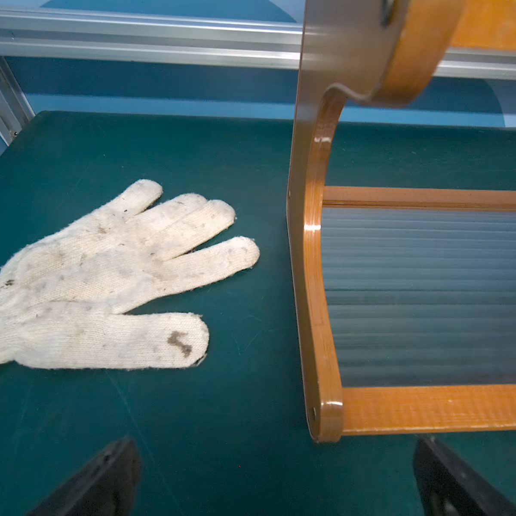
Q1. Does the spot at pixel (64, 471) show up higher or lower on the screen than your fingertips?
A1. lower

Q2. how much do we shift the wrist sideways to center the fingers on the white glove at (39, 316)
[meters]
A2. 0.142 m left

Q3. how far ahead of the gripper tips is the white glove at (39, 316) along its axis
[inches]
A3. 3.2 in

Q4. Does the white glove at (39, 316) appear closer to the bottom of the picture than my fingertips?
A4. no

